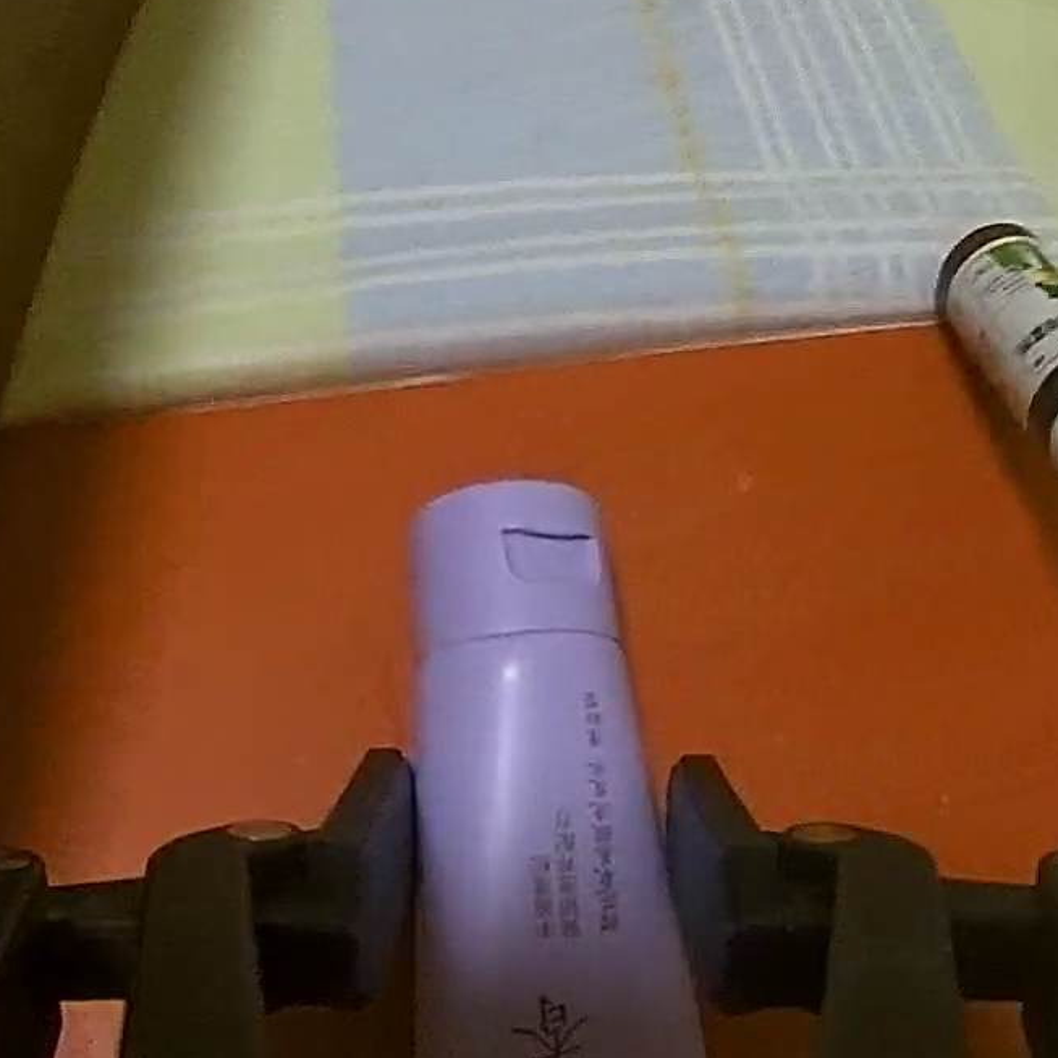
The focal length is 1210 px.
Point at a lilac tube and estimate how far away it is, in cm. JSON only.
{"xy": [554, 989], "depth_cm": 12.5}
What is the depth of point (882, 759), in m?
0.18
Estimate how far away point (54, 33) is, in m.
0.19
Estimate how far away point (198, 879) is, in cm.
9.2
